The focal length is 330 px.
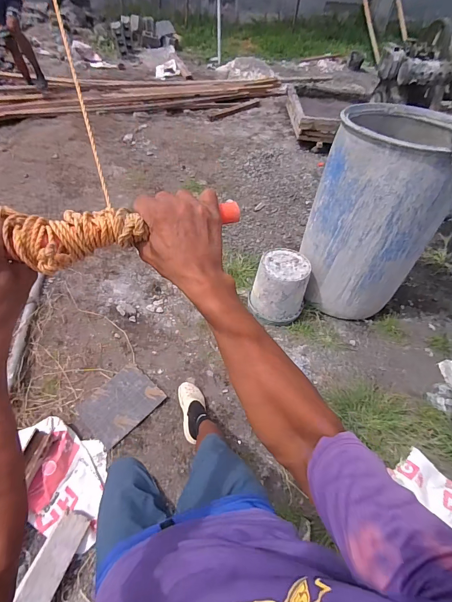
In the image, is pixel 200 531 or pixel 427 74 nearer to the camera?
pixel 200 531

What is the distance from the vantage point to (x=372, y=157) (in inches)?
51.11

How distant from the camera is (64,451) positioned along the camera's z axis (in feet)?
4.094

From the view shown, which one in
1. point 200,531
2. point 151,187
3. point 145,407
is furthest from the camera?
point 151,187

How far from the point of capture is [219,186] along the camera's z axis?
2655 mm

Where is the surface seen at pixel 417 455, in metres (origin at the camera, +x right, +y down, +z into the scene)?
(0.764, 0.618, 1.353)

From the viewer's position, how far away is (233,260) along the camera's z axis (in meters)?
2.110

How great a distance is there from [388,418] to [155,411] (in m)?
1.003

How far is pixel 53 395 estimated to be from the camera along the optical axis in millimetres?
1427

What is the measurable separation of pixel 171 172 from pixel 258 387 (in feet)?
8.540

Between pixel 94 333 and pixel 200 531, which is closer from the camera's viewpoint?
pixel 200 531

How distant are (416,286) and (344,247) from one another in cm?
85.8

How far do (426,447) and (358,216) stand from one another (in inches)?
39.25

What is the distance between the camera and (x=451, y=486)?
1.306 metres

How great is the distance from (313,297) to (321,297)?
0.145 feet

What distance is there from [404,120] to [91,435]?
6.461 feet

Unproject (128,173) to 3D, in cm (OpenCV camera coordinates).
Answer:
(-79.0, -101.8, 260.7)

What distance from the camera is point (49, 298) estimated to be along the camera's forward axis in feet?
5.532

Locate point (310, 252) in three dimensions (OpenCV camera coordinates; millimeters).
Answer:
(428, -247, 1703)

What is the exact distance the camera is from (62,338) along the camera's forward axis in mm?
1579

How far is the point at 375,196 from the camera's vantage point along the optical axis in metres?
1.363

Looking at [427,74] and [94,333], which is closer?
[94,333]

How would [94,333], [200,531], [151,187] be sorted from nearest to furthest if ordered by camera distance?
1. [200,531]
2. [94,333]
3. [151,187]
